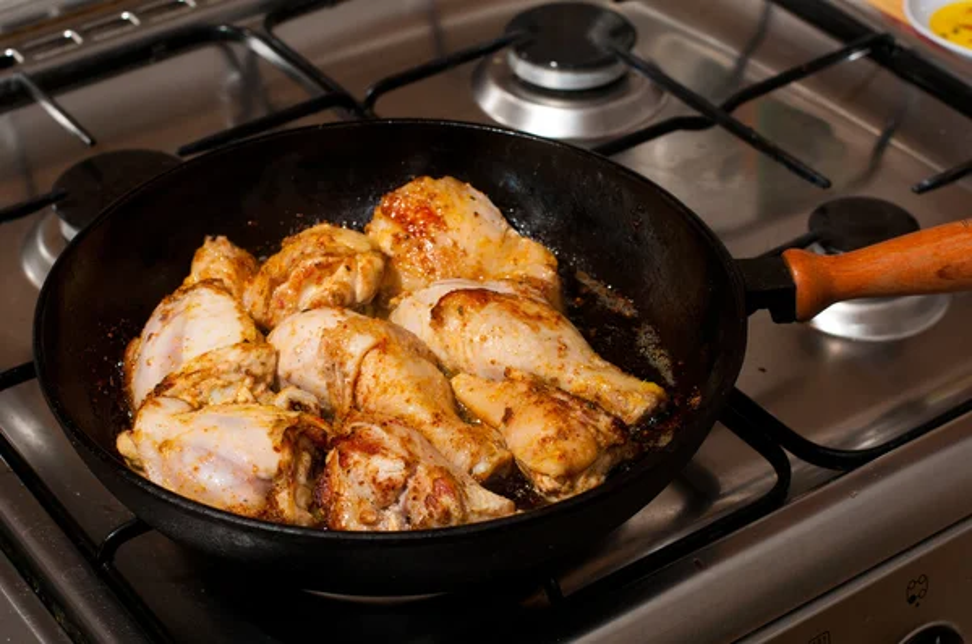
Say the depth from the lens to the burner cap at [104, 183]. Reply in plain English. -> In this image, the depth of the burner cap at [104, 183] is roughly 99.8 cm.
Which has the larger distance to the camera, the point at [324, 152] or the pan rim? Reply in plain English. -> Of the two, the point at [324, 152] and the pan rim, the farther is the point at [324, 152].
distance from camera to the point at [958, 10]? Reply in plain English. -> The camera sees the point at [958, 10] at a depth of 115.7 cm.
